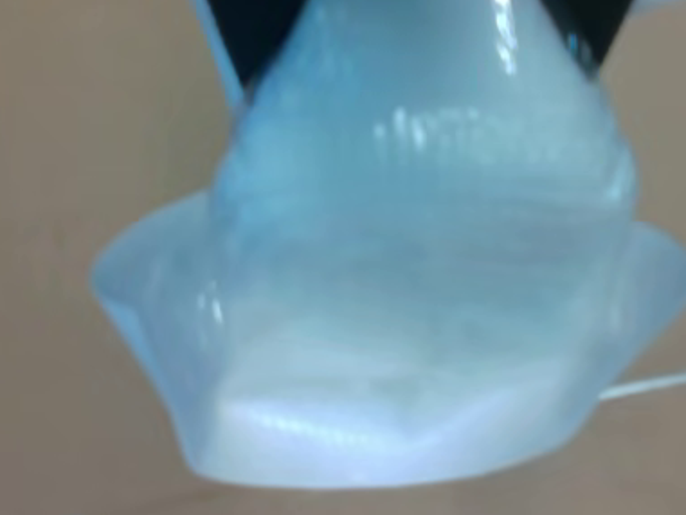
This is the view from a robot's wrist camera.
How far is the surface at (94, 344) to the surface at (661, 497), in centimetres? approximately 14.2 centimeters
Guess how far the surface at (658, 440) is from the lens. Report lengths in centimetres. approximately 27.3 centimeters
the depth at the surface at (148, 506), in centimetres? approximately 26.4 centimeters
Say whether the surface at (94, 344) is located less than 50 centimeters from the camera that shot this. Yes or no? yes
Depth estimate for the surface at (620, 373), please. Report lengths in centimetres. approximately 28.0 centimeters
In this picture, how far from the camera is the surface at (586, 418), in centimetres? approximately 27.5 centimeters
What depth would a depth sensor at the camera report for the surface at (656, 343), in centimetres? approximately 28.3 centimeters
